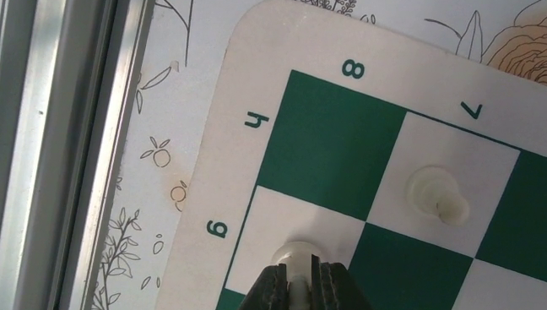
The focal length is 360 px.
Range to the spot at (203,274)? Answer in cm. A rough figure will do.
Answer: 12 centimeters
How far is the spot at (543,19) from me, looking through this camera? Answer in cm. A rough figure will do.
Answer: 10 centimeters
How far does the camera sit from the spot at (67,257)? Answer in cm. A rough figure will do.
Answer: 13 centimeters
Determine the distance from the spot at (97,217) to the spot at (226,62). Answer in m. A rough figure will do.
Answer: 0.07 meters
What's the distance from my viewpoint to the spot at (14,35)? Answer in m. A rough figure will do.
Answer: 0.12 meters
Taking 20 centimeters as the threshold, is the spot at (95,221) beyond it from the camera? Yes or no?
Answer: no
